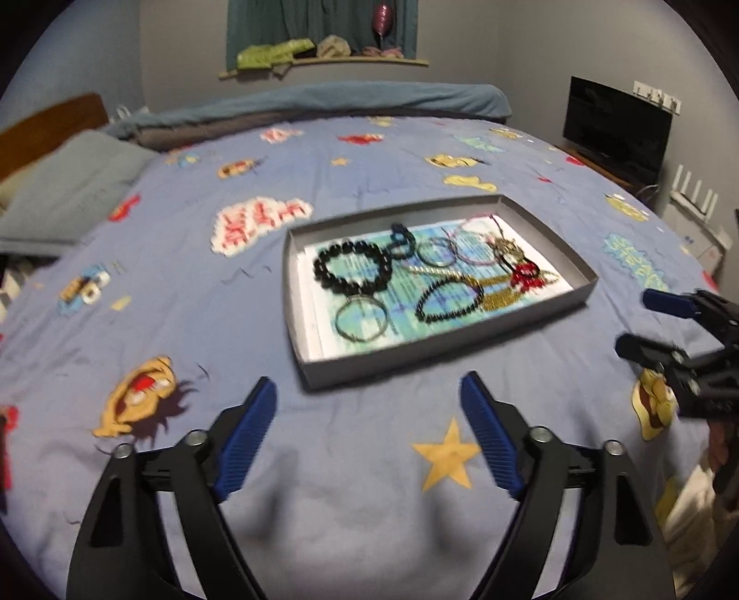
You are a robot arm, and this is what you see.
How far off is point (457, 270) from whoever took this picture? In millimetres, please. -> 289
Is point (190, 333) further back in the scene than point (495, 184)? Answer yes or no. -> No.
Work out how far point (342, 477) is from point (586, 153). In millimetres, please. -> 1902
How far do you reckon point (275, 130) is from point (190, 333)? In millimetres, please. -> 847
